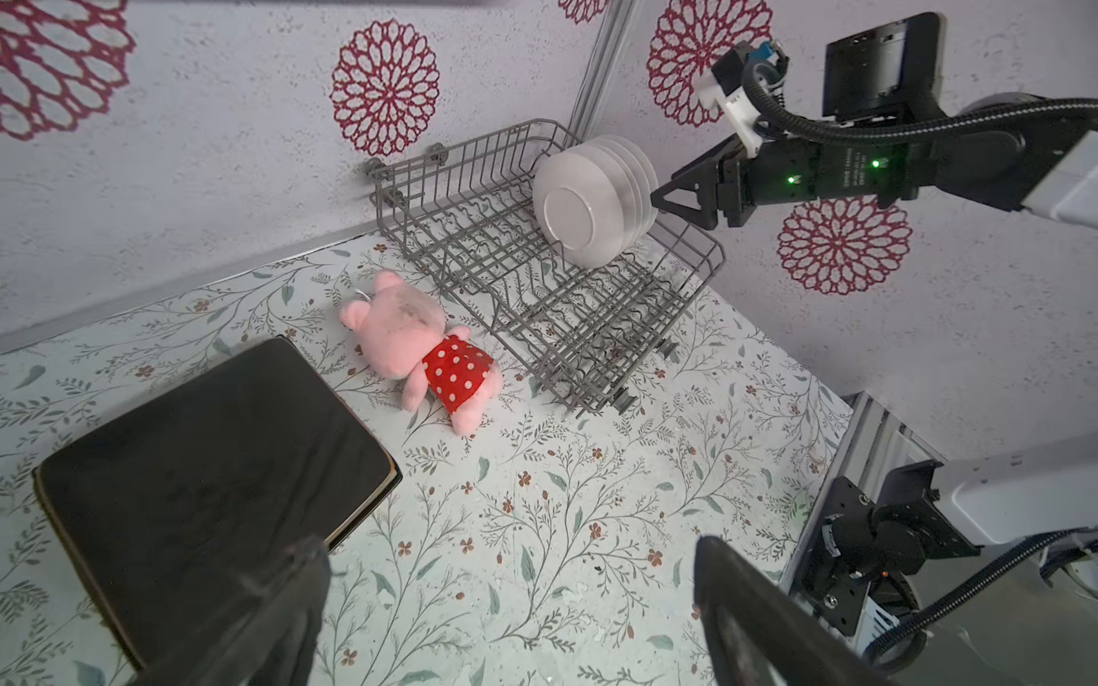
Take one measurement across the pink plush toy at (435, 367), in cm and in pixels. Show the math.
True span ≈ 17.7 cm
Edges: (369, 302), (482, 414)
Apparent span = √((482 − 369)² + (414 − 302)²) = 159 px
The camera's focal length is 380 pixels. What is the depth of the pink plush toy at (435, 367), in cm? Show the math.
Depth = focal length × true span ÷ apparent span = 380 × 17.7 ÷ 159 = 42.3 cm
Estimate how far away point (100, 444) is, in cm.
32.4
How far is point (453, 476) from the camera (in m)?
0.43
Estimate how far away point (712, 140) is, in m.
0.71
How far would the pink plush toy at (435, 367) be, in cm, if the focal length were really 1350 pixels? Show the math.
Depth = focal length × true span ÷ apparent span = 1350 × 17.7 ÷ 159 = 150.3 cm
